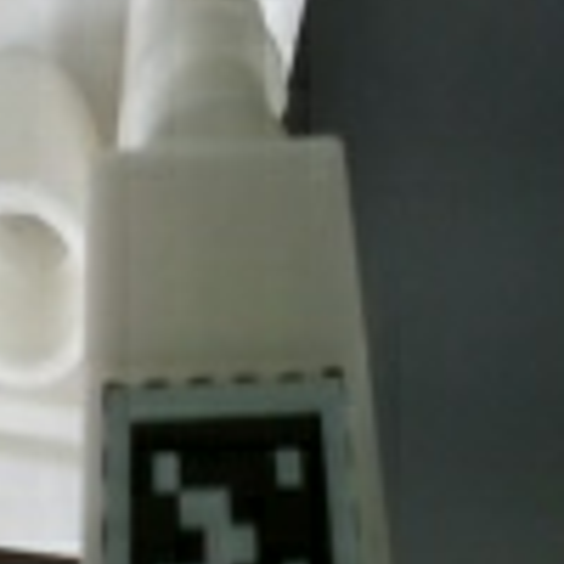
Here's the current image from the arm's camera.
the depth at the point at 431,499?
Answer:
27.0 centimetres.
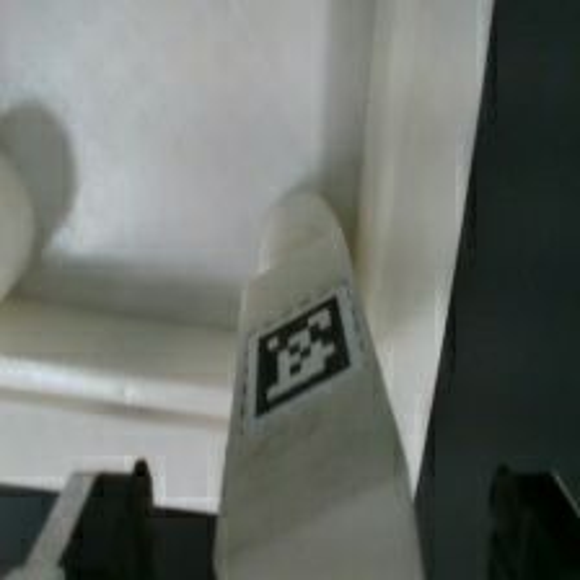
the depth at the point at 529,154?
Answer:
15.0 centimetres.
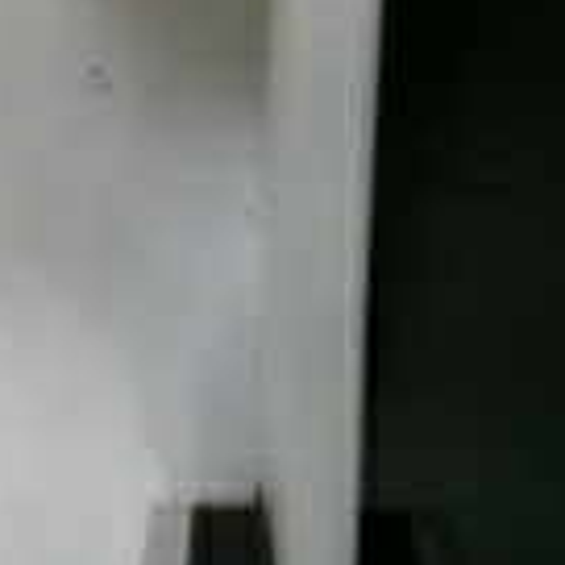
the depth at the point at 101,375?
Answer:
10.3 centimetres.
